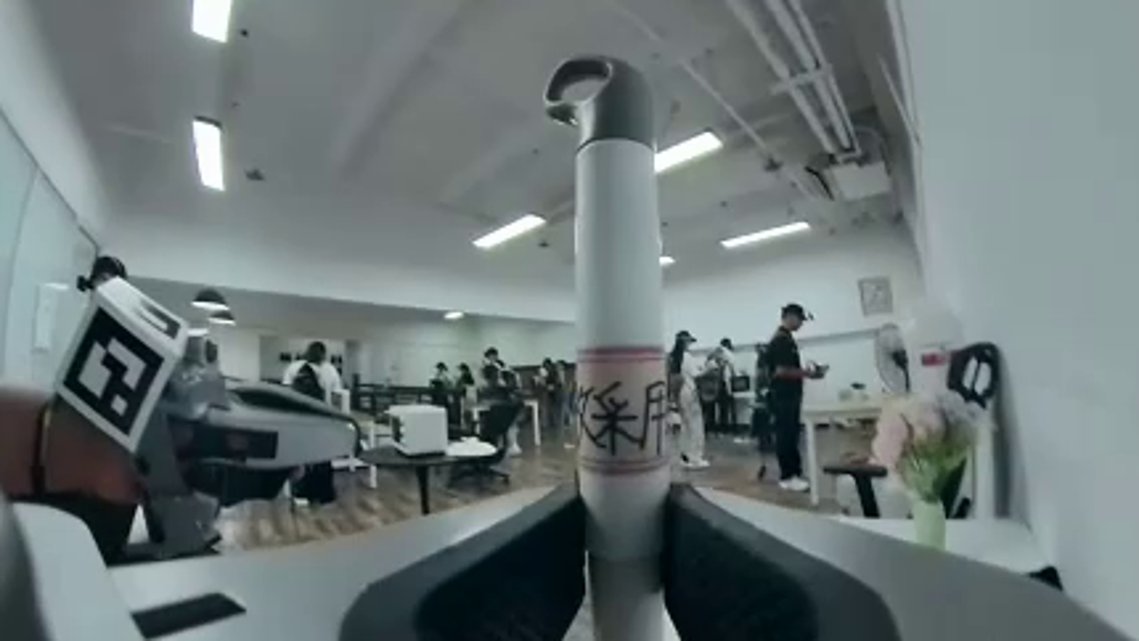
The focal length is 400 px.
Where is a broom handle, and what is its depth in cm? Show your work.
Location: (621, 229)
Endpoints: (578, 470), (668, 463)
Apparent size = √((668 - 578)² + (470 - 463)²) = 90 px
Physical size ≈ 2.3 cm
Depth = focal length × physical size / apparent size = 400 × 2.3 / 90 = 10.2 cm
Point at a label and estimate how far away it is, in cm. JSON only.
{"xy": [621, 417], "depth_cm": 9.5}
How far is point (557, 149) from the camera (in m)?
4.368
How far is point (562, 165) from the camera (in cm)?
469.9
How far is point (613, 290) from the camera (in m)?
0.095
